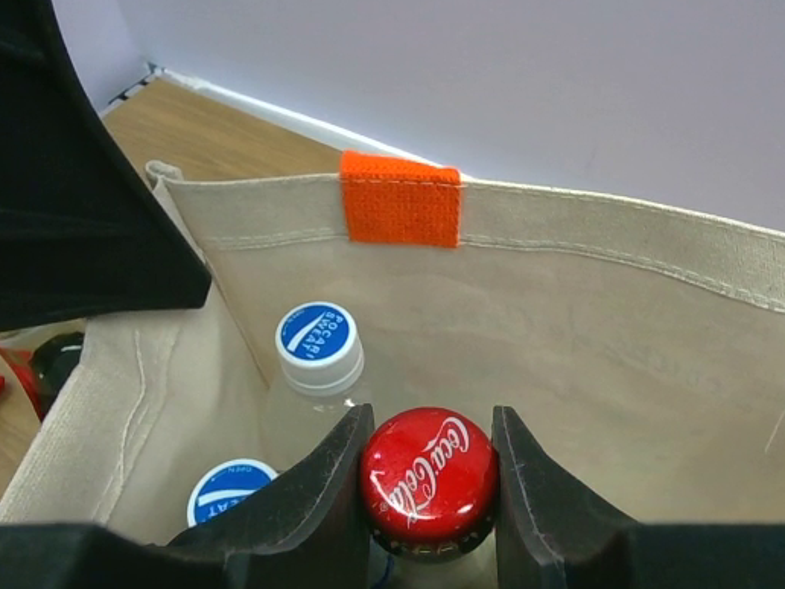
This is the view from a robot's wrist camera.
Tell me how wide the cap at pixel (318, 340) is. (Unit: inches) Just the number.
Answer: 1.1
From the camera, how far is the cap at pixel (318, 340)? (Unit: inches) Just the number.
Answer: 8.3
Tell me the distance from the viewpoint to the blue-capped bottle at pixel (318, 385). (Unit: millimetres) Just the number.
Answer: 213
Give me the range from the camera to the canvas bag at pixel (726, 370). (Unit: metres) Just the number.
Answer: 0.234
